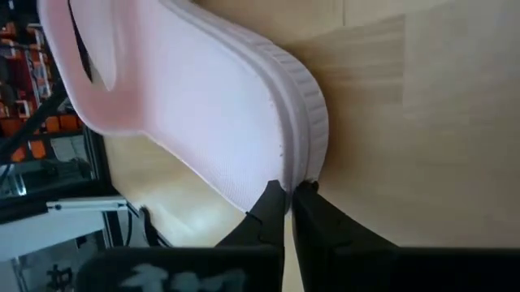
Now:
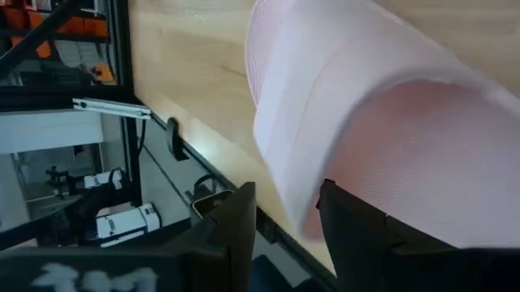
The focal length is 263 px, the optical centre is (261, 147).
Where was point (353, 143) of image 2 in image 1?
hidden
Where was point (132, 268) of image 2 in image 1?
on the gripper
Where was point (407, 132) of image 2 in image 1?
hidden
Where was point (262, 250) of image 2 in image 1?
out of view
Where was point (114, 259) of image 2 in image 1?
on the gripper
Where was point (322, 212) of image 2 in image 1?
on the gripper
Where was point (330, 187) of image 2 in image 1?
on the gripper
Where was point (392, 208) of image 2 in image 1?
out of view
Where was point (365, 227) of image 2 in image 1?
on the gripper
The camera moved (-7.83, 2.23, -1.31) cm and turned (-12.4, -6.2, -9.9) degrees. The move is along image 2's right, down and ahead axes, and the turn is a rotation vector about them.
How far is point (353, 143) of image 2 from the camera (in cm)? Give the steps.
Match in image 1: hidden, so can't triangulate
Estimated depth ≈ 13.5 cm
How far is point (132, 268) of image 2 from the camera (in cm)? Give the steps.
Match in image 1: it moves with the camera, so can't triangulate
Estimated depth ≈ 3.5 cm
